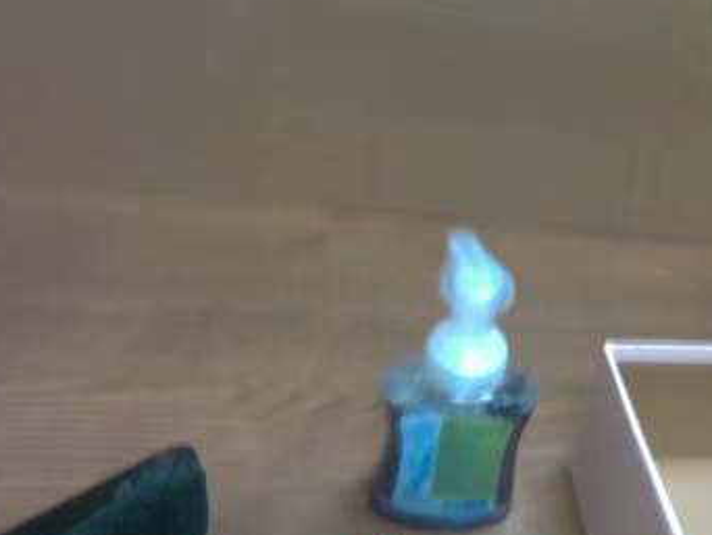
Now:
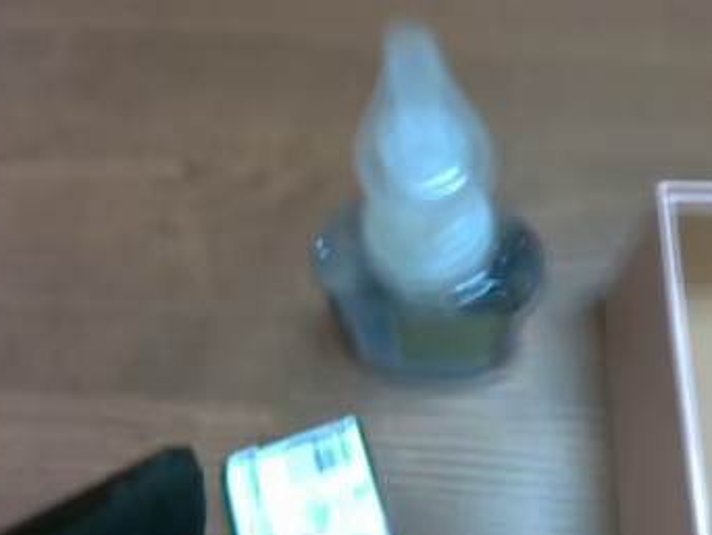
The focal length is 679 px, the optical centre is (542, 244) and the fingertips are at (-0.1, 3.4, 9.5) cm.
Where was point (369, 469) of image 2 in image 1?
out of view
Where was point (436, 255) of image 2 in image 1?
[477, 358]
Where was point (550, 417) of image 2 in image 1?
out of view
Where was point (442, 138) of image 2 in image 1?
[488, 276]
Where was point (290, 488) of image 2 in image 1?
out of view
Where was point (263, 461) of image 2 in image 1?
out of view
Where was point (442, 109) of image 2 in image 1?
[487, 262]
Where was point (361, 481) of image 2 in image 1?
out of view
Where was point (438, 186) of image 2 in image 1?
[486, 301]
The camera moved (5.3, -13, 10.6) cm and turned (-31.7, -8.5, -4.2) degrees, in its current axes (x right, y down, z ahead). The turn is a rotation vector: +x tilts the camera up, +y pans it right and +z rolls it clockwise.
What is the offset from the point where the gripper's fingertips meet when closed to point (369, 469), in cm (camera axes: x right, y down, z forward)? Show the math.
In image 1: out of view, so can't triangulate
Depth by eye ≈ 26.9 cm
Right of the camera = (x - centre x) * depth / focal length = (369 - 542) * 26.9 / 679 = -6.9 cm
Down from the camera = (y - centre y) * depth / focal length = (469 - 244) * 26.9 / 679 = 8.9 cm
Offset = (right, down, depth) - fingertips = (-6.9, 8.9, 26.9) - (-0.1, 3.4, 9.5) = (-6.8, 5.5, 17.4) cm
Between the fingers? no
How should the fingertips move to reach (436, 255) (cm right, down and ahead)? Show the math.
In image 1: (477, 358)
Lens distortion: small
Corrected for the turn = (477, 358) rotated by (31.7, 8.5, 4.2) degrees = (586, -34)
Disparity in y = -34 - 255 = -289 px
Pixels from centre = -34 - 244 = -278 px
Depth = (focal length * move down - pixels from centre * move ahead) / disparity = (679 * (-13) - (-278) * 10.6) / (-289) = (-8827 - (-2946.8)) / (-289) = -5880.2 / (-289) = 20.3 cm
Right of the camera = (x - centre x) * depth / focal length = (436 - 542) * 20.3 / 679 = -3.2 cm
Down from the camera = (y - centre y) * depth / focal length = (255 - 244) * 20.3 / 679 = 0.3 cm
Offset = (right, down, depth) - fingertips = (-3.2, 0.3, 20.3) - (-0.1, 3.4, 9.5) = (-3.1, -3.1, 10.8) cm
Between the fingers? no
